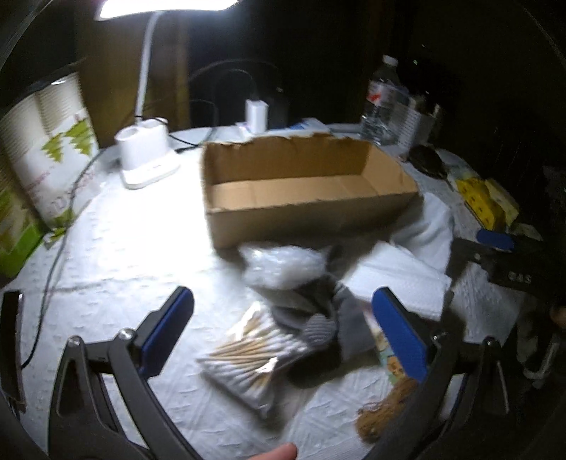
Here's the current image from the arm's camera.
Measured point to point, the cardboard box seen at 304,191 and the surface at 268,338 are 21.4 cm apart.
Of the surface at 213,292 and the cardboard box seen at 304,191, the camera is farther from the cardboard box seen at 304,191.
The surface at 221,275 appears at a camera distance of 21.1 cm.
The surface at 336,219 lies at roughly 23.3 cm from the camera.
